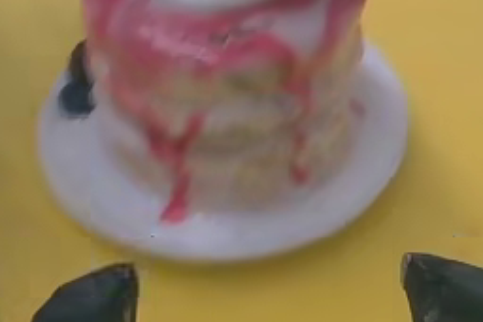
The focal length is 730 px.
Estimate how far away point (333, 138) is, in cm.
21.8
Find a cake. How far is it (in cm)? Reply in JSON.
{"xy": [221, 10], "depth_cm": 18.4}
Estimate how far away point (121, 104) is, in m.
0.203
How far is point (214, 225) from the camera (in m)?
0.214
